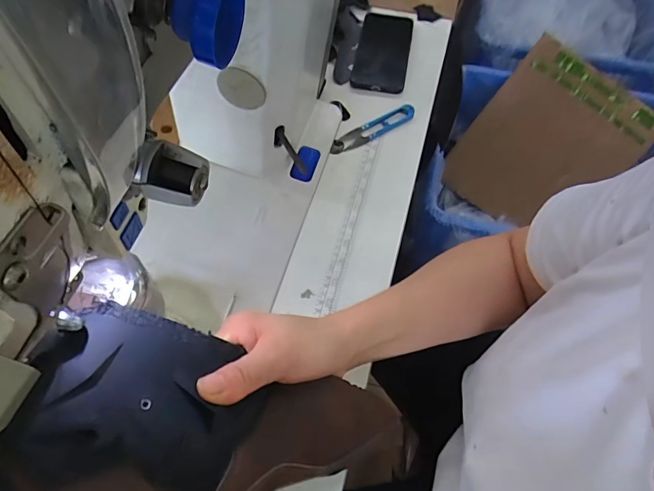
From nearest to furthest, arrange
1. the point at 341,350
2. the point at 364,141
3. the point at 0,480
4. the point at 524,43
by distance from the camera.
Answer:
1. the point at 0,480
2. the point at 341,350
3. the point at 364,141
4. the point at 524,43

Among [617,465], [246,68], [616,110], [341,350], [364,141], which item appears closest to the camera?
[617,465]

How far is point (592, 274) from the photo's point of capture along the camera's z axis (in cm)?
28.7

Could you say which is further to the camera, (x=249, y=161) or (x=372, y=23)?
(x=372, y=23)

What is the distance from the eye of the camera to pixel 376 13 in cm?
78.1

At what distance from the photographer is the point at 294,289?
47.1cm

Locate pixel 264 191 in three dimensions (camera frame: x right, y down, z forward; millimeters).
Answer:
(-75, -65, 519)

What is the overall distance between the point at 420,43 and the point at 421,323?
54.1 cm

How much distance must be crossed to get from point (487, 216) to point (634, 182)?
83.2cm

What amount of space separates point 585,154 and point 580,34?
0.30 meters

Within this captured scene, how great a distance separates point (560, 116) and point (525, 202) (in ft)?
0.71

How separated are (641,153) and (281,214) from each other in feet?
3.19

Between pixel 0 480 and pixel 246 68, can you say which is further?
pixel 246 68

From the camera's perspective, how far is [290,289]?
18.54 inches

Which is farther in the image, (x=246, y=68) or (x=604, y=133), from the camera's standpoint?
(x=604, y=133)

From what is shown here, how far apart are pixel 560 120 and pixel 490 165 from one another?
0.18m

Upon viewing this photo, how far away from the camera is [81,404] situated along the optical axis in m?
0.22

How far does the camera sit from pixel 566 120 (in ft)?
3.29

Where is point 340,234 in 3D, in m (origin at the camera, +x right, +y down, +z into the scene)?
(0.016, -0.013, 0.510)

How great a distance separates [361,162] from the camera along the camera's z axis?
0.57 m

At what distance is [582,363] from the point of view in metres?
0.26

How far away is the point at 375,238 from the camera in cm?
51.6

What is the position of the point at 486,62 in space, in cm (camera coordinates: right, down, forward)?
(38.5, -44.2, 104.0)
